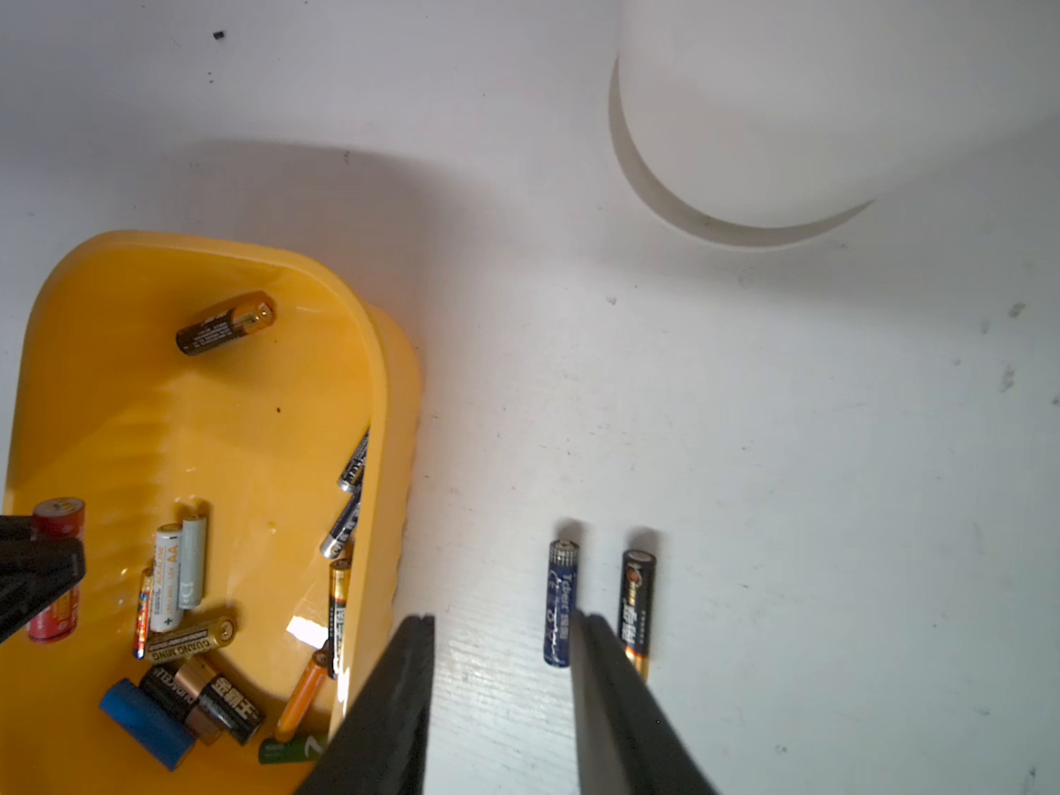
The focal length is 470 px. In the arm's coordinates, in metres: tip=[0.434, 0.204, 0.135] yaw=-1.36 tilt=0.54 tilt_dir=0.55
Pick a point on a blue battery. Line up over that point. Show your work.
Blue battery: at (128, 705)
Where the gripper would land: (549, 501)
Gap right in the picture ≈ -0.205 m
Gap up in the picture ≈ -0.098 m
Picture right, in the arm's axes = (cos(yaw), sin(yaw)) = (cos(-1.36), sin(-1.36)) = (0.209, -0.978)
Picture up, in the arm's axes = (-sin(yaw), cos(yaw)) = (0.978, 0.209)
Move = gap right * picture right + gap up * picture up = -0.205 * (0.209, -0.978) + (-0.098) * (0.978, 0.209) = (-0.139, 0.180) m
Goal = tip + move = (0.434, 0.204) + (-0.139, 0.180) = (0.295, 0.384) m
Length of the move = sqrt((-0.139)^2 + 0.180^2) = 0.227 m
Lined up to begin with (within 0.02 m)? 0.227 >= 0.02, so no
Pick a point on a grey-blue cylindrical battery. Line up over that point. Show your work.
Grey-blue cylindrical battery: at (563, 553)
Where the gripper would land: (549, 501)
Gap right in the picture ≈ 0.006 m
Gap up in the picture ≈ -0.018 m
Picture right, in the arm's axes = (cos(yaw), sin(yaw)) = (cos(-1.36), sin(-1.36)) = (0.209, -0.978)
Picture up, in the arm's axes = (-sin(yaw), cos(yaw)) = (0.978, 0.209)
Move = gap right * picture right + gap up * picture up = 0.006 * (0.209, -0.978) + (-0.018) * (0.978, 0.209) = (-0.016, -0.010) m
Goal = tip + move = (0.434, 0.204) + (-0.016, -0.010) = (0.418, 0.194) m
Length of the move = sqrt((-0.016)^2 + (-0.010)^2) = 0.019 m
Lined up to begin with (within 0.02 m)? 0.019 < 0.02, so yes
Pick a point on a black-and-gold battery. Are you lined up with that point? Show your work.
Black-and-gold battery: at (638, 562)
Where the gripper would land: (549, 501)
Gap right in the picture ≈ 0.038 m
Gap up in the picture ≈ -0.019 m
Picture right, in the arm's axes = (cos(yaw), sin(yaw)) = (cos(-1.36), sin(-1.36)) = (0.209, -0.978)
Picture up, in the arm's axes = (-sin(yaw), cos(yaw)) = (0.978, 0.209)
Move = gap right * picture right + gap up * picture up = 0.038 * (0.209, -0.978) + (-0.019) * (0.978, 0.209) = (-0.011, -0.041) m
Goal = tip + move = (0.434, 0.204) + (-0.011, -0.041) = (0.423, 0.163) m
Length of the move = sqrt((-0.011)^2 + (-0.041)^2) = 0.042 m
Lined up (within 0.02 m)? 0.042 >= 0.02, so no
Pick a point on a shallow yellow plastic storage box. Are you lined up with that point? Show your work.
Shallow yellow plastic storage box: at (147, 428)
Where the gripper would land: (549, 501)
Gap right in the picture ≈ -0.210 m
Gap up in the picture ≈ 0.029 m
Picture right, in the arm's axes = (cos(yaw), sin(yaw)) = (cos(-1.36), sin(-1.36)) = (0.209, -0.978)
Picture up, in the arm's axes = (-sin(yaw), cos(yaw)) = (0.978, 0.209)
Move = gap right * picture right + gap up * picture up = -0.210 * (0.209, -0.978) + 0.029 * (0.978, 0.209) = (-0.016, 0.211) m
Goal = tip + move = (0.434, 0.204) + (-0.016, 0.211) = (0.418, 0.415) m
Length of the move = sqrt((-0.016)^2 + 0.211^2) = 0.212 m
Lined up (within 0.02 m)? 0.212 >= 0.02, so no
